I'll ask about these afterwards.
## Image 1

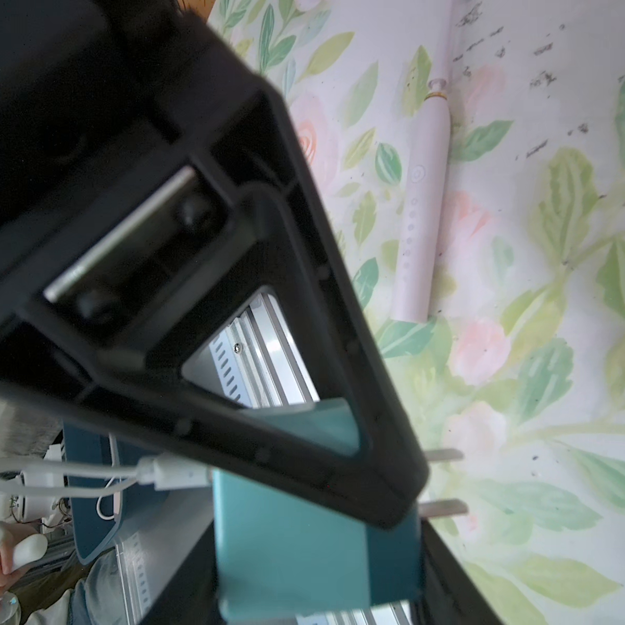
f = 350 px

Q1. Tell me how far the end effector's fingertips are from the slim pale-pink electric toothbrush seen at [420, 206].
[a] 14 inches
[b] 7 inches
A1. [b] 7 inches

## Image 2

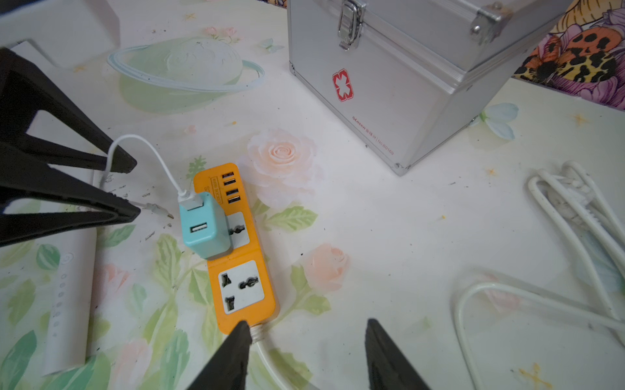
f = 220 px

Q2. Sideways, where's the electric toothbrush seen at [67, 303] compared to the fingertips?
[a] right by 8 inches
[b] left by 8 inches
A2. [b] left by 8 inches

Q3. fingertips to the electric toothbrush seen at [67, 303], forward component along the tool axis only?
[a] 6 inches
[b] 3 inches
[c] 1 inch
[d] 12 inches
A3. [b] 3 inches

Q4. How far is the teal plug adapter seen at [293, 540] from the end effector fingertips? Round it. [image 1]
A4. 1 inch.

